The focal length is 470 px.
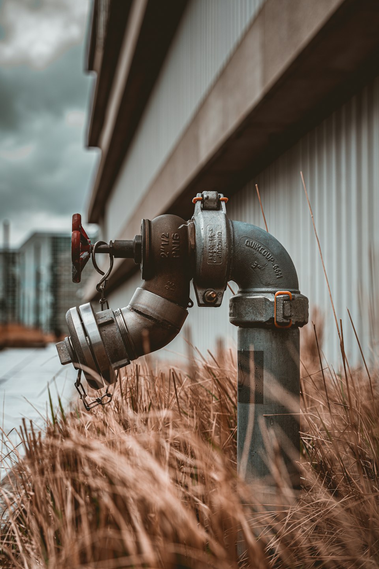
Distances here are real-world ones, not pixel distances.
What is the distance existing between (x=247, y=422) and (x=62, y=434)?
715 millimetres

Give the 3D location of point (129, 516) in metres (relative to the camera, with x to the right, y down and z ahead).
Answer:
(-0.15, 0.57, 1.17)

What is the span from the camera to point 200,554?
3.24ft

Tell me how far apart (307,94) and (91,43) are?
17.8 meters

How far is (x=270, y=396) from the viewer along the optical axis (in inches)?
55.0

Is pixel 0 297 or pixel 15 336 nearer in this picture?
pixel 15 336

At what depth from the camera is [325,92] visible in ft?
10.4

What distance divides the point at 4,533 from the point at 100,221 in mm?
22503

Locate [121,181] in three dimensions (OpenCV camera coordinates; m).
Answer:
(-2.10, -3.18, 14.47)

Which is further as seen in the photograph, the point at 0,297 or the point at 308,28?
the point at 0,297

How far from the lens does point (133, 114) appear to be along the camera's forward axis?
443 inches

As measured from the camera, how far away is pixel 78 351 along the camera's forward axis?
54.8 inches

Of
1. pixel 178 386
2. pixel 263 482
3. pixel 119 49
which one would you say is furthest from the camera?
pixel 119 49

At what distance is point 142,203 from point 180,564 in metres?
8.30

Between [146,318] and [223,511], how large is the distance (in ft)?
1.87

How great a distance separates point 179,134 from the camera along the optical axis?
22.6 feet

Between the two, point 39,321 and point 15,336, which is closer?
point 15,336

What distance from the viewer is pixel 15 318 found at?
6132cm

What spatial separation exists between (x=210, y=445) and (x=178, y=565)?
699 millimetres

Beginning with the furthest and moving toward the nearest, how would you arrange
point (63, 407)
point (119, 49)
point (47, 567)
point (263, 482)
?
point (119, 49) > point (63, 407) > point (263, 482) > point (47, 567)

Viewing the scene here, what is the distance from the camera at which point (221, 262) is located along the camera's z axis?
4.52ft

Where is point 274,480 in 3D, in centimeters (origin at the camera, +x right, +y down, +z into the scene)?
(25, 57, 138)

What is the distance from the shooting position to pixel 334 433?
4.69ft
